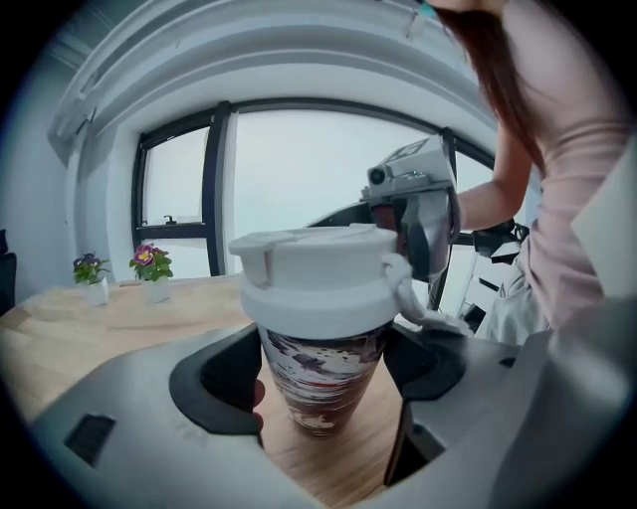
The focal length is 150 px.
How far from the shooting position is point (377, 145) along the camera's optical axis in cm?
87.4

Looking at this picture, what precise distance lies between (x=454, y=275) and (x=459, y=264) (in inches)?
4.28

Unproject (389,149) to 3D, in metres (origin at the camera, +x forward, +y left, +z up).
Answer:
(0.882, -0.475, 0.724)

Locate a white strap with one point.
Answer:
[438,321]

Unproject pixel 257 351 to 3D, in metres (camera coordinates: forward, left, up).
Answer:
(0.088, 0.044, -0.068)

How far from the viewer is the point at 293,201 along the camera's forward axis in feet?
3.025

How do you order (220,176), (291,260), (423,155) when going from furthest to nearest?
(220,176) > (423,155) > (291,260)

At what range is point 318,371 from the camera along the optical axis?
0.072 meters

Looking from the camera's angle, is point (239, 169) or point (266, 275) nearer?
point (266, 275)

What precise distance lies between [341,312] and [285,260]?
0.109 ft

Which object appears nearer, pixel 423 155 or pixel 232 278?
pixel 423 155

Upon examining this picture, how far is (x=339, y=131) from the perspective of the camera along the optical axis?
842 mm

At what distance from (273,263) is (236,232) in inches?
41.17

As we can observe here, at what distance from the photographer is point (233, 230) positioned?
93.3 centimetres

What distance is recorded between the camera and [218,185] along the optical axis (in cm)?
80.2

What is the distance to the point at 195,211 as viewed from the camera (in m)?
0.872

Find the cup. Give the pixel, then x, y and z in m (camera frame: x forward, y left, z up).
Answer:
[321, 363], at (0.069, 0.000, -0.059)

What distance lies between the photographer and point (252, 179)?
2.869 ft

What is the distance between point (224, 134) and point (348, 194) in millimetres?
939
